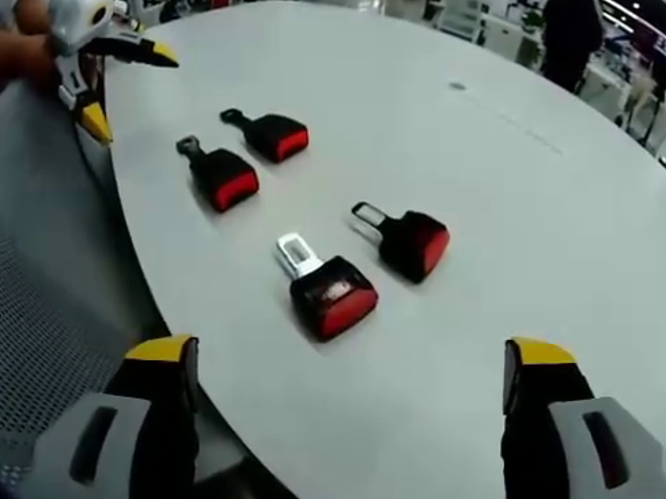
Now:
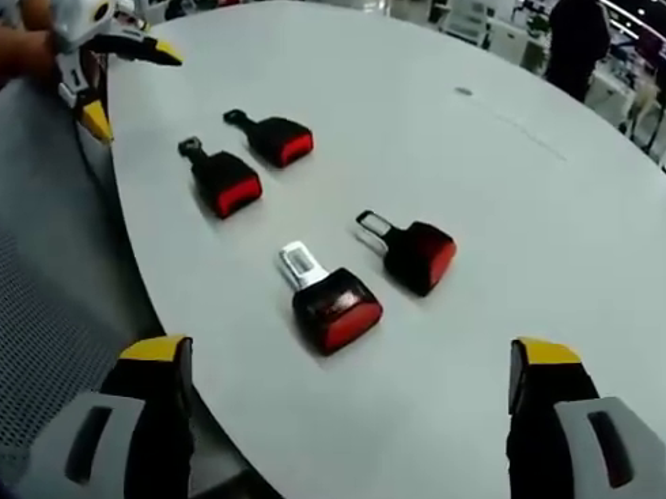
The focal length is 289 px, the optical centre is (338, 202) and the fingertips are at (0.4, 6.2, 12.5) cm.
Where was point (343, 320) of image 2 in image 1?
[339, 306]
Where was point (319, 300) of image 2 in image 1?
[316, 287]
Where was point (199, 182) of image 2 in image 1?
[197, 178]
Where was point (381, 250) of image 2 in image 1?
[376, 240]
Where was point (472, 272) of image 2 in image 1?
[466, 262]
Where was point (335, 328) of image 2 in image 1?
[331, 314]
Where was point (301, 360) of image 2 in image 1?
[298, 348]
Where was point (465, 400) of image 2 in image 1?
[461, 389]
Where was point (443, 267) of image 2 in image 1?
[437, 255]
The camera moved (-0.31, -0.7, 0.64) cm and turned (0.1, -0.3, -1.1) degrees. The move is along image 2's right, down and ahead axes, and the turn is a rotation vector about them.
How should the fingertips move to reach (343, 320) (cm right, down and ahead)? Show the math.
Match in image 1: (339, 306)
Lens distortion: too large to triangulate
Depth by eye ≈ 18.5 cm
Right of the camera ≈ 0.3 cm
Down from the camera ≈ 8.0 cm
Offset = (right, down, depth) - fingertips = (0.3, 8.0, 18.5) - (0.4, 6.2, 12.5) = (-0.1, 1.8, 6.0) cm
If I closed now, would that point be between the fingertips? no
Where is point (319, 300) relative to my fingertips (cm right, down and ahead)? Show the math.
Match in image 1: (316, 287)
Lens distortion: too large to triangulate
Depth by eye ≈ 19.4 cm
Right of the camera ≈ -1.4 cm
Down from the camera ≈ 6.8 cm
Offset = (right, down, depth) - fingertips = (-1.4, 6.8, 19.4) - (0.4, 6.2, 12.5) = (-1.8, 0.6, 6.9) cm
If I closed now, would that point be between the fingertips? no
